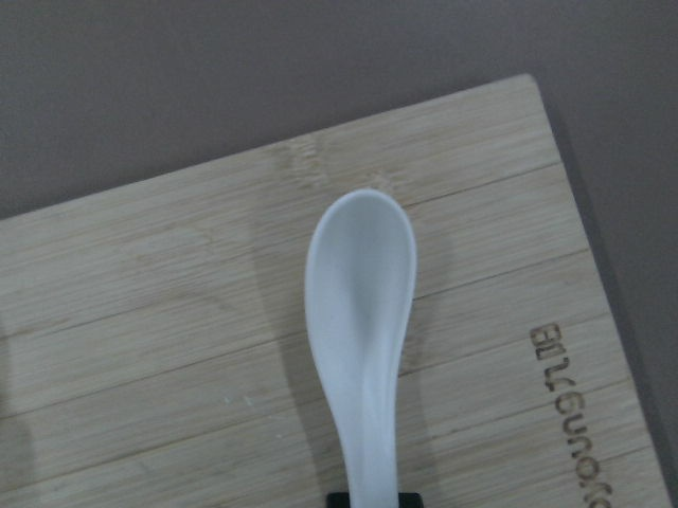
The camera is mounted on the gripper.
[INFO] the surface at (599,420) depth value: 6.3 in.
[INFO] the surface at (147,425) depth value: 6.2 in.
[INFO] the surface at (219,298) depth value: 6.4 in.
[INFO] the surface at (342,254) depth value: 6.1 in.
